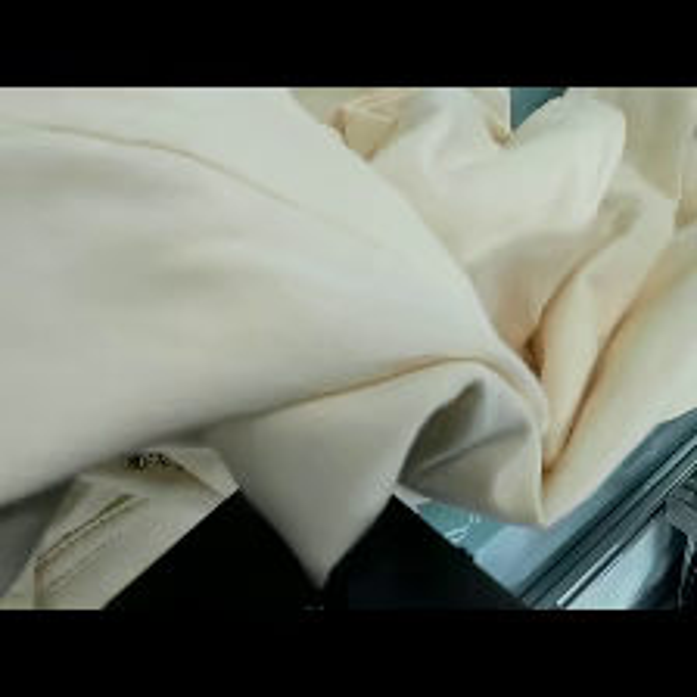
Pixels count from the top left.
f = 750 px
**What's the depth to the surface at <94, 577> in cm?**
about 19.6 cm

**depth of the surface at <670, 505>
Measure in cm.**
about 48.5 cm

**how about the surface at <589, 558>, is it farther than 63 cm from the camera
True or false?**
false

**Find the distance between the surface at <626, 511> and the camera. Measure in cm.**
about 44.2 cm

